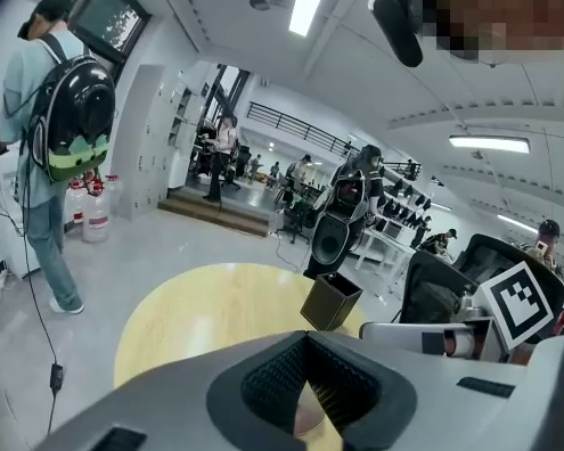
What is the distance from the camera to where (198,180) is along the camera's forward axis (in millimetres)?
3529

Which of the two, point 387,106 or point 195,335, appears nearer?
point 195,335

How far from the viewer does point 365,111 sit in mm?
2755

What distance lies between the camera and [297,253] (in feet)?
8.19

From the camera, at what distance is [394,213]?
2780mm

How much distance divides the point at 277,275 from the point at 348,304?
0.25 meters

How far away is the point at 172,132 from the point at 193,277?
8.810 ft

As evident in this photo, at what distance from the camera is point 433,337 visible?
92 millimetres

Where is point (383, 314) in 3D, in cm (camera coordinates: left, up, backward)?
(-115.8, -103.1, -161.2)

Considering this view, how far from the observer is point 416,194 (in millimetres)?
2673

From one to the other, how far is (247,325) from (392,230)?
2476mm

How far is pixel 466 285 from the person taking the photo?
0.711ft

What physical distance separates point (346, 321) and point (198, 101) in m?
3.09

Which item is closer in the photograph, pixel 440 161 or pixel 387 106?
pixel 387 106

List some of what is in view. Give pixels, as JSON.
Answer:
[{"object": "backpack", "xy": [56, 148]}]

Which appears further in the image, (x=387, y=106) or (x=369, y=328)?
(x=387, y=106)

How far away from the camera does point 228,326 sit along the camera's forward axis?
0.30 m

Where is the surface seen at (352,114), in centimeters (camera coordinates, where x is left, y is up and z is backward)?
(-129.3, 221.0, -292.7)
